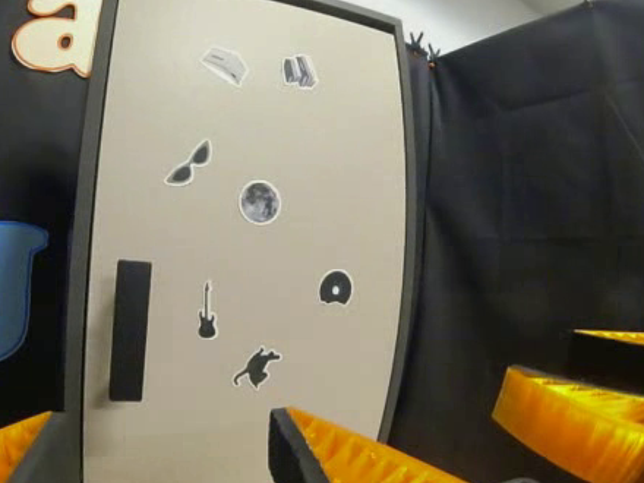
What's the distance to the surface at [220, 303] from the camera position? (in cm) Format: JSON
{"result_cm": 44.0}

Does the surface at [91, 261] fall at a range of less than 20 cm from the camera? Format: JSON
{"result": false}

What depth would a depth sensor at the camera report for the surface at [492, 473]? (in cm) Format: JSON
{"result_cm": 98.9}

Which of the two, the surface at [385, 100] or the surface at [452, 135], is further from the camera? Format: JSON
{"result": "surface at [452, 135]"}

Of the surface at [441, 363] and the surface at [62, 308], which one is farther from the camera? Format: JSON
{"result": "surface at [441, 363]"}

